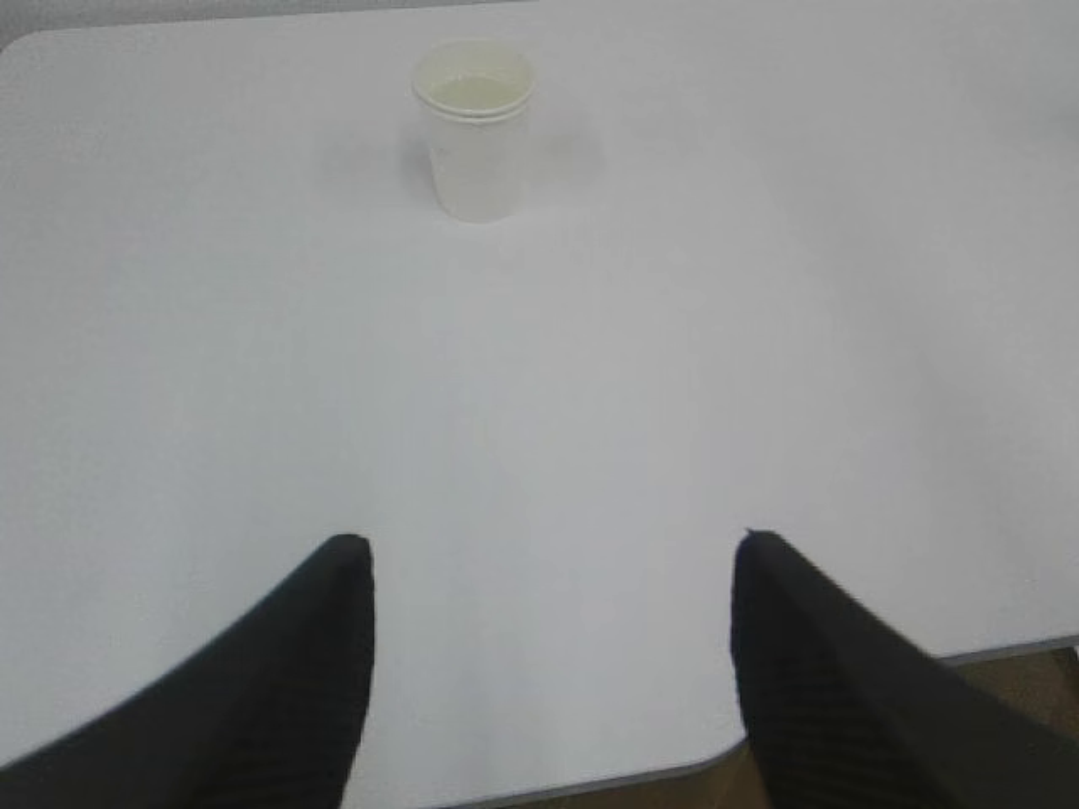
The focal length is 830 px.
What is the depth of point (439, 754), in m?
0.327
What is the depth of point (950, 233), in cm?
51.9
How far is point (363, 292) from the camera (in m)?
0.479
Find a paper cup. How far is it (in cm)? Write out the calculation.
Position in the image: (476, 128)
Edges: (472, 41), (472, 221)
Apparent size = 221 - 41 = 180 px
Actual size ≈ 10.4 cm
Depth = focal length × actual size / apparent size = 830 × 10.4 / 180 = 48.0 cm
